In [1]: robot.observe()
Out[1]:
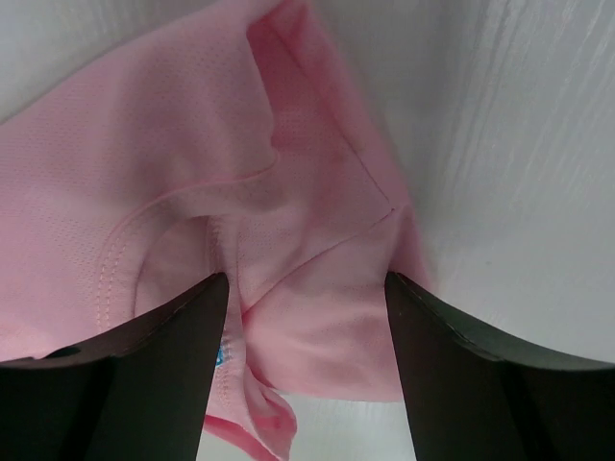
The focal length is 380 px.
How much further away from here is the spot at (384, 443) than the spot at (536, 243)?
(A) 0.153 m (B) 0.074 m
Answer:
A
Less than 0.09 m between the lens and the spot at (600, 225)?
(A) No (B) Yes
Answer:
A
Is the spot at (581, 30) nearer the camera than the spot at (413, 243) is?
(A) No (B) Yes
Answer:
B
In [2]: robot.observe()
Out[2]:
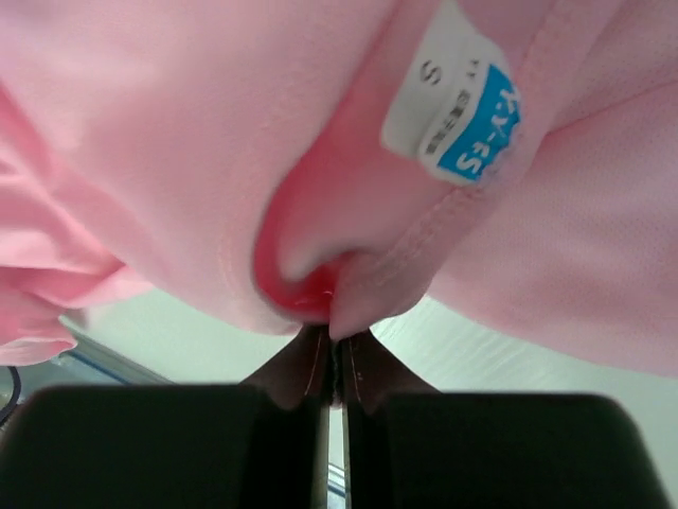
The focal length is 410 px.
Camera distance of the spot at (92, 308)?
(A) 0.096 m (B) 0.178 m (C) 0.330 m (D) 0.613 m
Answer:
C
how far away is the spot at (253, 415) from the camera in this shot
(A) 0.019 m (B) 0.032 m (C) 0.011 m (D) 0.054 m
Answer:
B
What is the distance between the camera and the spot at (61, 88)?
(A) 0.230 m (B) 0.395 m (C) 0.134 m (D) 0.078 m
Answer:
C
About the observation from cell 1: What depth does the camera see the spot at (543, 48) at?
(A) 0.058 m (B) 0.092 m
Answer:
B
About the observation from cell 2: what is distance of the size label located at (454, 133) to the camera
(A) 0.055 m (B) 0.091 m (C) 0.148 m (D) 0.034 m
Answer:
B
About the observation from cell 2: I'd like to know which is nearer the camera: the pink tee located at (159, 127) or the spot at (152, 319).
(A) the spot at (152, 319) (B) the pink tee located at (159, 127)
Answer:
B
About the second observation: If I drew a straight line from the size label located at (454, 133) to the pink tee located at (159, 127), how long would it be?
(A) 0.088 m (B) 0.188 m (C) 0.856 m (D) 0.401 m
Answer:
A
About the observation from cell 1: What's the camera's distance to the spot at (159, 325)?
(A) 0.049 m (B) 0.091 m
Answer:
B
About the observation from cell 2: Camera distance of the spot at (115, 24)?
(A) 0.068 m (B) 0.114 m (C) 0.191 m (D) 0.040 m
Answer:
B
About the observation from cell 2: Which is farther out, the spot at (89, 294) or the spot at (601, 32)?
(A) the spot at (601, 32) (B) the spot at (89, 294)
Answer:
B
